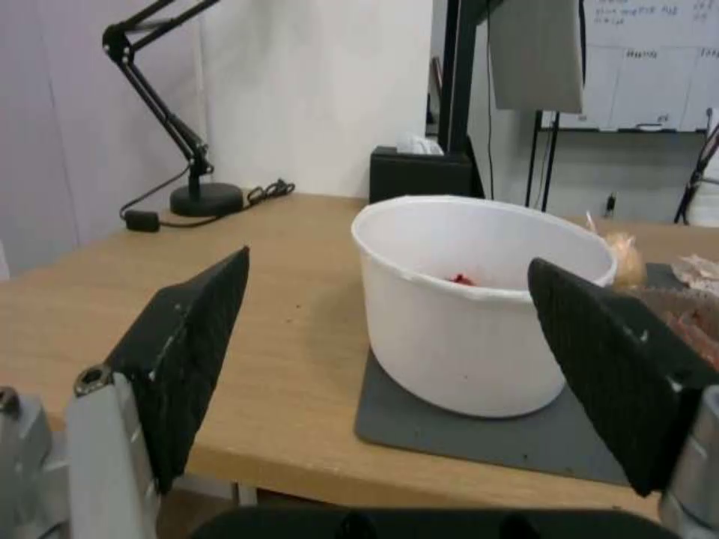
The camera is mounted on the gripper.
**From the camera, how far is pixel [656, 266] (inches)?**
22.1

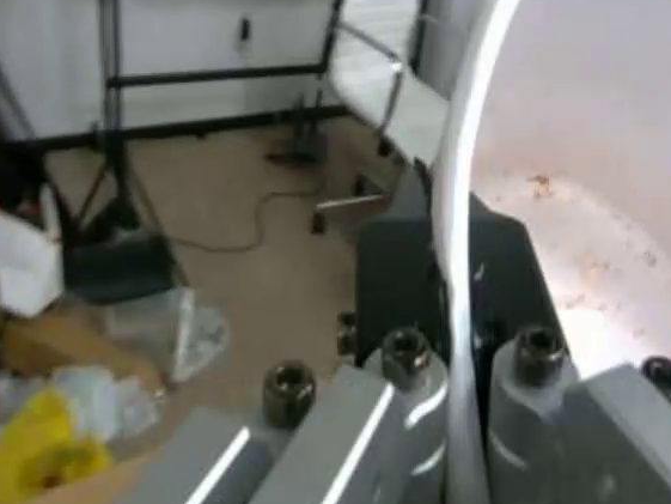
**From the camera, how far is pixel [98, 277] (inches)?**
79.2

